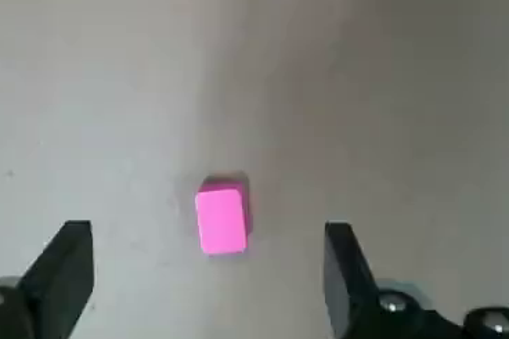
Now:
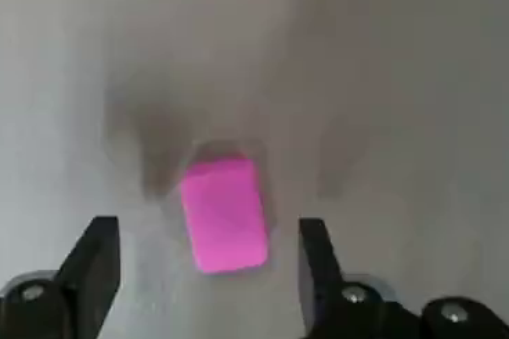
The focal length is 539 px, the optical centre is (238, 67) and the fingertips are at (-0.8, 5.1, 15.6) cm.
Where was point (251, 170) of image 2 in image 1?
[241, 190]
